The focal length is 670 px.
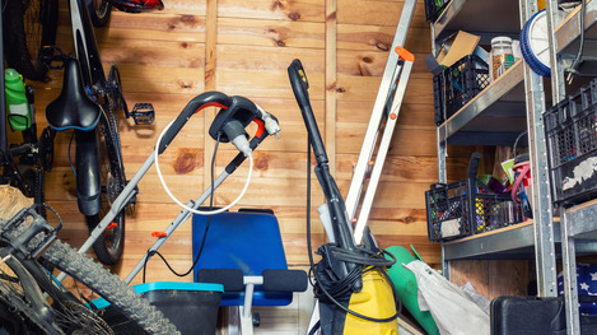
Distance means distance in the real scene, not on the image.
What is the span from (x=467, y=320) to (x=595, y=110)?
1011mm

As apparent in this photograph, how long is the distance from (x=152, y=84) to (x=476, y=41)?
1.41m

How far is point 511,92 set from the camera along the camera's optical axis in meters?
2.22

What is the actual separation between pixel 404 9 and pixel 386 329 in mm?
1387

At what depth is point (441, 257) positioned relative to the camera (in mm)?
2982

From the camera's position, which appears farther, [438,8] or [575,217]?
[438,8]

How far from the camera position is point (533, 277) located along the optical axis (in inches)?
109

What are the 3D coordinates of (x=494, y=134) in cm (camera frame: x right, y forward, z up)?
(82, 280, 14)

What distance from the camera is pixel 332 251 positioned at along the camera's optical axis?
2.16 metres

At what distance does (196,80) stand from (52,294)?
1.97 metres

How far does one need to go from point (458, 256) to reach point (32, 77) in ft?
6.20

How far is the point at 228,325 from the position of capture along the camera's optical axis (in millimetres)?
2748

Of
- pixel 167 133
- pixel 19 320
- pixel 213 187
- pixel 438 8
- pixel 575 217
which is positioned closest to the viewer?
pixel 19 320

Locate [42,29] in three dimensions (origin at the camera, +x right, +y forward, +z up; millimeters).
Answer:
(-1093, 2953, 587)

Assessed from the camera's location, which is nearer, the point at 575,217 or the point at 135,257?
the point at 575,217

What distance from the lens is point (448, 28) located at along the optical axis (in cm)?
282

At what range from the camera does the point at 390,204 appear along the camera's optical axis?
3.03 m

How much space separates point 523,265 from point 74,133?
191 centimetres

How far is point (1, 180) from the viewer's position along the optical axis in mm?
2397

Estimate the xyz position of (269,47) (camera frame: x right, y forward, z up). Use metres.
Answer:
(-0.13, 3.12, 0.55)

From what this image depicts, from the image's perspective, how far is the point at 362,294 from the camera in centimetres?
211

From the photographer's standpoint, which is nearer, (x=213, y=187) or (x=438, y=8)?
(x=213, y=187)

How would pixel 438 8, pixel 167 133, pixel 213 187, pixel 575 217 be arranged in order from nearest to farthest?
pixel 575 217
pixel 167 133
pixel 213 187
pixel 438 8
